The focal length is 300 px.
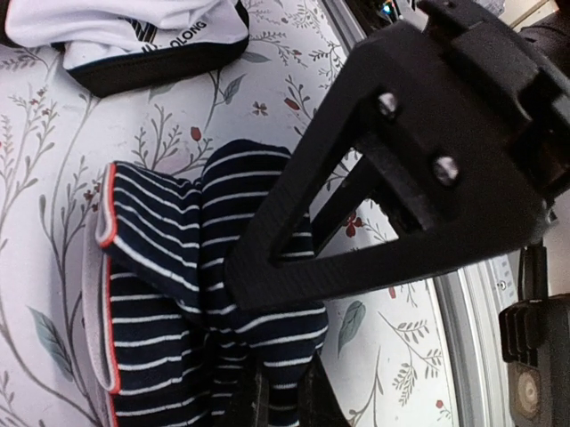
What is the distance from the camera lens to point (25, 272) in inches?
3.17

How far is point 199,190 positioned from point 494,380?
0.28 meters

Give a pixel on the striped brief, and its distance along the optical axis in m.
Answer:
(170,294), 0.074 m

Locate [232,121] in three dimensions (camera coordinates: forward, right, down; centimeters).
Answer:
(15.3, -2.6, -4.6)

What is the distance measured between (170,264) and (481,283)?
254 mm

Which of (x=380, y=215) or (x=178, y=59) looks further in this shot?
(x=380, y=215)

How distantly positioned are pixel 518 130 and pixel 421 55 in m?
0.03

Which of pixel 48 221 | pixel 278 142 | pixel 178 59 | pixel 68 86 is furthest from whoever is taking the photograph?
pixel 278 142

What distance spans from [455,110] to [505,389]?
11.07 inches

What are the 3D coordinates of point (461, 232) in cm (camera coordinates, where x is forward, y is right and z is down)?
(6.0, 4.0, 0.5)

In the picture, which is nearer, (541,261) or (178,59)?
(541,261)

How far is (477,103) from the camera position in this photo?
0.198ft

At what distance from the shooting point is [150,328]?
0.238ft

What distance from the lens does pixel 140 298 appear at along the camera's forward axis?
2.90 inches

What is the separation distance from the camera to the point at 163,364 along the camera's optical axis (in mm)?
71

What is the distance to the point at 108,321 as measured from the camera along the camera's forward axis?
6.8 centimetres

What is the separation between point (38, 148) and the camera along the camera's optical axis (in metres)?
0.10

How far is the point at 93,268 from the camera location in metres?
0.07
